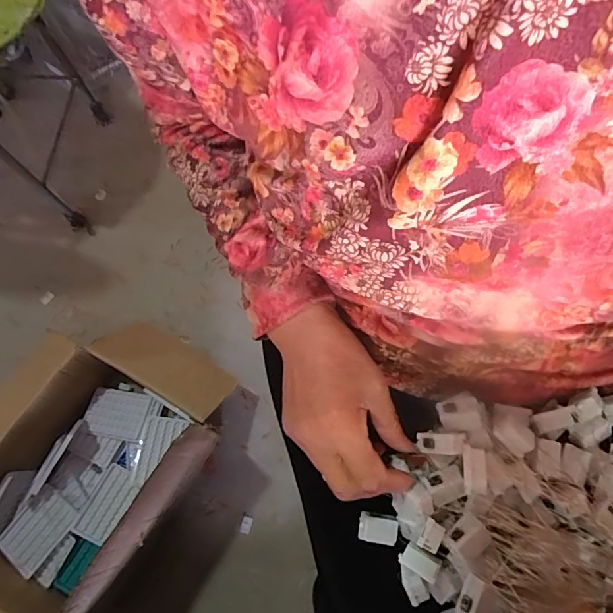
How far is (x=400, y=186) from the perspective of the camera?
18.4 cm

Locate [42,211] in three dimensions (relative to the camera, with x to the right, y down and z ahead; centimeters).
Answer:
(-68.9, -24.7, 116.6)

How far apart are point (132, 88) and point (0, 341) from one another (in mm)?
778

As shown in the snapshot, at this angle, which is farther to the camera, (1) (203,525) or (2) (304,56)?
(1) (203,525)

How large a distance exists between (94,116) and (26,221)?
323mm

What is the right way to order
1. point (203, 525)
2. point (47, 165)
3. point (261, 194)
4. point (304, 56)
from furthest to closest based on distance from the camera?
point (47, 165), point (203, 525), point (261, 194), point (304, 56)

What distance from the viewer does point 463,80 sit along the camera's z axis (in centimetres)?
14.9

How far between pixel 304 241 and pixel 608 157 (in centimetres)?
14.0

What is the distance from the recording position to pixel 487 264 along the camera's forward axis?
0.210 meters

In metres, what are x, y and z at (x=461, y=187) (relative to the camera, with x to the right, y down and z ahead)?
(0.062, -0.047, 0.177)

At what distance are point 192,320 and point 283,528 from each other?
0.471 metres

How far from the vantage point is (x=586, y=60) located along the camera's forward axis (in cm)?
13.9

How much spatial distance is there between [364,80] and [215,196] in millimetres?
184

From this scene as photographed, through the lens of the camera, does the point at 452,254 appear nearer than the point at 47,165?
Yes

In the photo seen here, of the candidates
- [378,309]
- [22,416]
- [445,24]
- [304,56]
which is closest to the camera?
[445,24]

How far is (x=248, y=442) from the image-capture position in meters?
0.923

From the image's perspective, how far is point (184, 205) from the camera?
1.076 metres

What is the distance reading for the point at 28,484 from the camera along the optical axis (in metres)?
0.826

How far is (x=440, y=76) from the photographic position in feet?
0.526

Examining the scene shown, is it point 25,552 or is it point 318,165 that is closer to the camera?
point 318,165

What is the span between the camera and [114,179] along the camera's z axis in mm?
1181

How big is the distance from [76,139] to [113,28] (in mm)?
1023

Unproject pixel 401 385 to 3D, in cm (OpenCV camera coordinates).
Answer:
(7.3, 6.1, 34.3)
